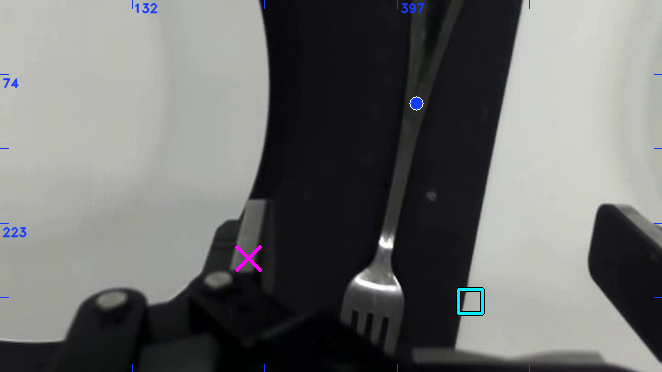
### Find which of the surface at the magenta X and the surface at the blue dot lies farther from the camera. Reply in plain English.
The surface at the blue dot is further.

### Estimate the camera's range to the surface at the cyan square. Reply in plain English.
It's roughly 25.0 centimetres from the lens.

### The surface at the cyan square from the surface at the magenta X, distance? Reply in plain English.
I'd say 14.8 centimetres.

